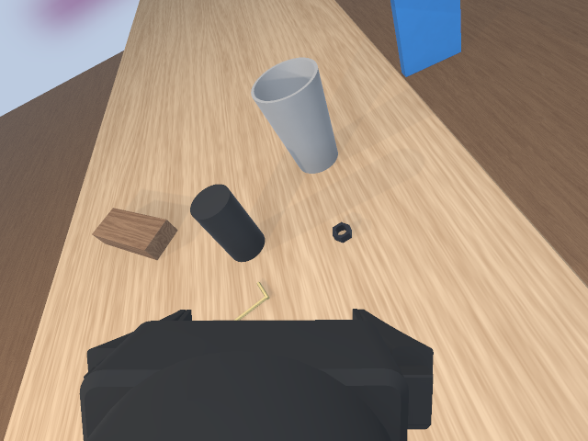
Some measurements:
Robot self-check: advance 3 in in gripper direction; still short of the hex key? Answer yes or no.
Yes
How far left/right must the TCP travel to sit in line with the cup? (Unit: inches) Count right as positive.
+0.6
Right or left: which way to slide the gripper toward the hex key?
left
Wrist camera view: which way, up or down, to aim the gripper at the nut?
up
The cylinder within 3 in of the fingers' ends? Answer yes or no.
No
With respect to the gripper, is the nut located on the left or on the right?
right
